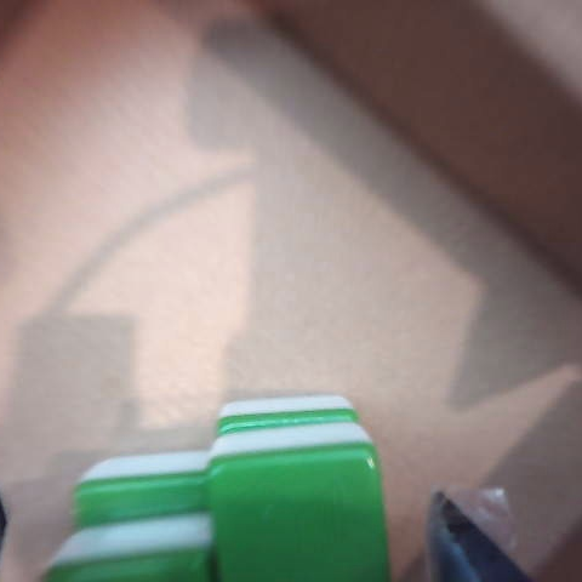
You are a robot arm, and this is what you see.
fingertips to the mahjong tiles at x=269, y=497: 0.010 metres
